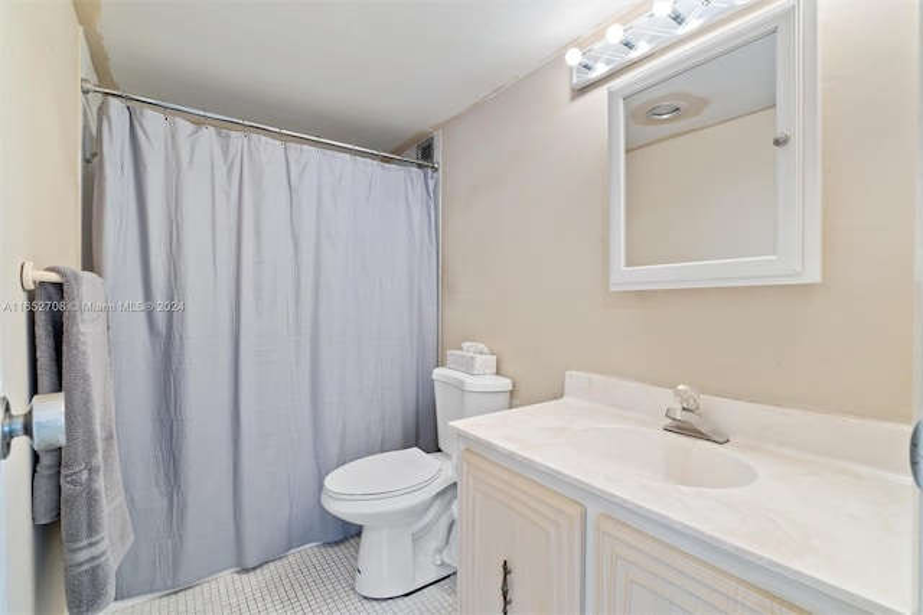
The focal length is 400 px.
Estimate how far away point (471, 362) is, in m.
1.798
